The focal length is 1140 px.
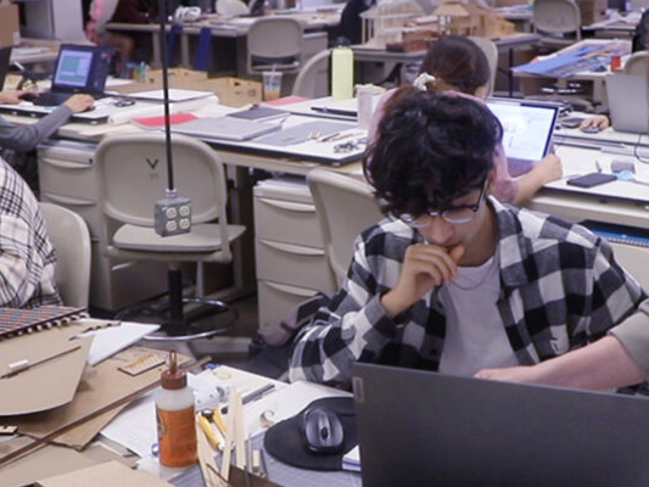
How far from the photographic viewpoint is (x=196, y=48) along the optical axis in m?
8.85

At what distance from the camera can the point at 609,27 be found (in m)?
8.47

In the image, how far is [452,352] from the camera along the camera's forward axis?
73.5 inches

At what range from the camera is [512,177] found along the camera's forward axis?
10.6 ft

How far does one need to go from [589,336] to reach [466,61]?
153cm

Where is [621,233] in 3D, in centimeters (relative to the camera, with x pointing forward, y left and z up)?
(303, -80, 3)

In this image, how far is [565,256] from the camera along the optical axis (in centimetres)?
181

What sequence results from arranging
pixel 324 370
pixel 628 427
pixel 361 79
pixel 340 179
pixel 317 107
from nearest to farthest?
pixel 628 427
pixel 324 370
pixel 340 179
pixel 317 107
pixel 361 79

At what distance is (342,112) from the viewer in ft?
14.1

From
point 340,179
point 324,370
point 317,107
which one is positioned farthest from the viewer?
point 317,107

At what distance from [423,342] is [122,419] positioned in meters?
0.49

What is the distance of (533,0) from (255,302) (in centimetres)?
576

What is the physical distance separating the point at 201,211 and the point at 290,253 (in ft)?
1.04

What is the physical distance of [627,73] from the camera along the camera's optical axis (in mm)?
4234

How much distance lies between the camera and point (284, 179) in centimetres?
371

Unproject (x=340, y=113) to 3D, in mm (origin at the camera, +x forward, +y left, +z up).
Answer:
(4309, -61, 489)

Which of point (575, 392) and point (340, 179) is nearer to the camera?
point (575, 392)

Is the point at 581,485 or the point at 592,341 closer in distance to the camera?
the point at 581,485

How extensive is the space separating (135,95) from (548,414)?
151 inches

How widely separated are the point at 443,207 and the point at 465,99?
7.8 inches

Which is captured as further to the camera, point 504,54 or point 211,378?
point 504,54

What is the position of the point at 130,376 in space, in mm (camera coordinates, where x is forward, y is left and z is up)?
(1800, 301, -208)

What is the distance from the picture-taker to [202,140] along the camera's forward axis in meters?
3.88
